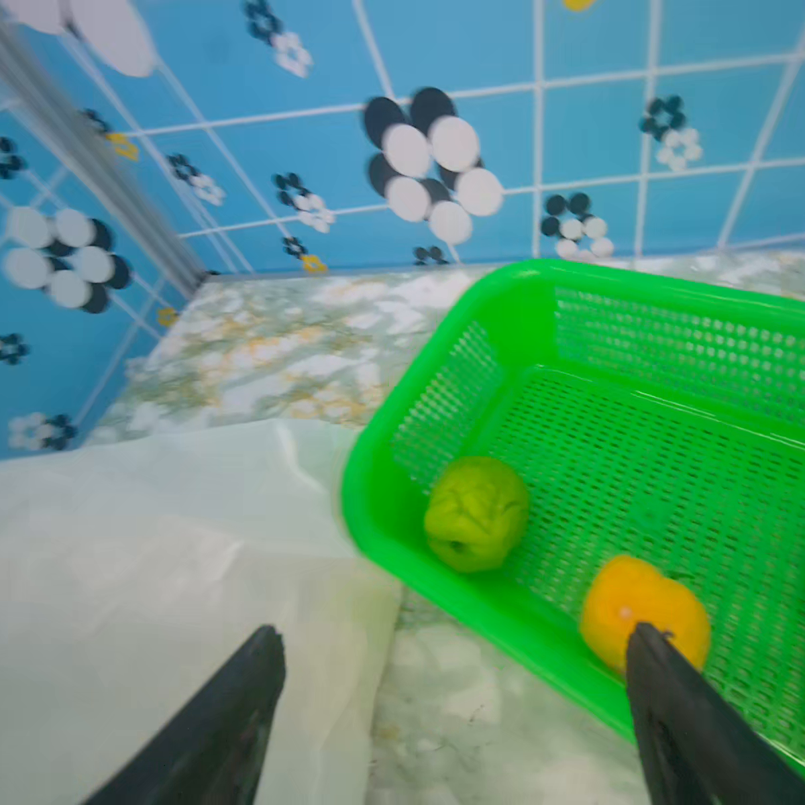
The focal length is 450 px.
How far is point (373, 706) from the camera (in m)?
0.310
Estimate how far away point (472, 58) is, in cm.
42.0
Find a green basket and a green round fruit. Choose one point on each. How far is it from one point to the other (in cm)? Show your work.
Green basket: pixel (746, 302), depth ≈ 30.2 cm
Green round fruit: pixel (475, 513), depth ≈ 28.9 cm
Difference across the image ≈ 22.3 cm
Depth difference = 30.2 - 28.9 = 1.3 cm
Total distance = √(difference across the image² + depth difference²) = √(22.3² + 1.3²) = 22.3 cm
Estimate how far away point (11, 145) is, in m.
0.540
